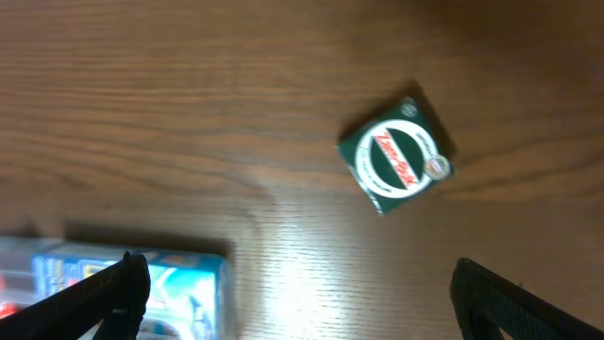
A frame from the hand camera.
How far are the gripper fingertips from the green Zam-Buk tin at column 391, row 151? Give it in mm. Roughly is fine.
146 mm

